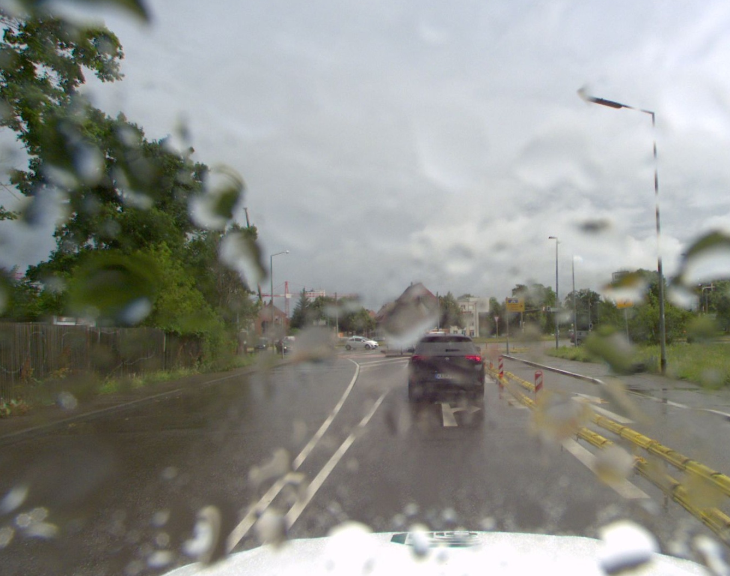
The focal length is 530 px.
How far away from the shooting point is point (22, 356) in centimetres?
1408

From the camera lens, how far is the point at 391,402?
11.5 metres

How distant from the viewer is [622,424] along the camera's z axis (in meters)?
7.42

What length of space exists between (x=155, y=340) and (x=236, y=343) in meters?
7.02

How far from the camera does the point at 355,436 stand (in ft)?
25.9

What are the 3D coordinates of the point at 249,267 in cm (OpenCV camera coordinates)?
(-728, -123, 3594)

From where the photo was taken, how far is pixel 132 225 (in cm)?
3158

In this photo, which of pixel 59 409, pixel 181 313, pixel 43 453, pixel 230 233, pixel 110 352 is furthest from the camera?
pixel 230 233

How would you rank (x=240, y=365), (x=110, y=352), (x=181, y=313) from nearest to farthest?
(x=110, y=352), (x=181, y=313), (x=240, y=365)

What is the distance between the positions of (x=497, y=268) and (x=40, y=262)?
27.5 m

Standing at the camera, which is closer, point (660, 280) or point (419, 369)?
point (419, 369)

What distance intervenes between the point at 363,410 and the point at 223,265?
27.0 meters

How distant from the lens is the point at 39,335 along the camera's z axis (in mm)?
14802

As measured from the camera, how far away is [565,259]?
60.1ft

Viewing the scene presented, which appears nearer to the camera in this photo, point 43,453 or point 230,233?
point 43,453

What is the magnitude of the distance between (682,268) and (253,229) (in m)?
31.7

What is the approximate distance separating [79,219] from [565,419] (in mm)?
32033

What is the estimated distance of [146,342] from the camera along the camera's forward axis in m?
20.9

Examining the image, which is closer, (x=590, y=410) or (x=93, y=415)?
(x=590, y=410)

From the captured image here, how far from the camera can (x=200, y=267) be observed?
34366 millimetres

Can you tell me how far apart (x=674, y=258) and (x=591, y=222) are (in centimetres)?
302

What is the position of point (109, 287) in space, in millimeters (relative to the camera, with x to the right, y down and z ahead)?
(-12557, 63, 28318)

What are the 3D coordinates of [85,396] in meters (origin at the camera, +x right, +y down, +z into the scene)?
(-7.45, 2.95, 15.19)
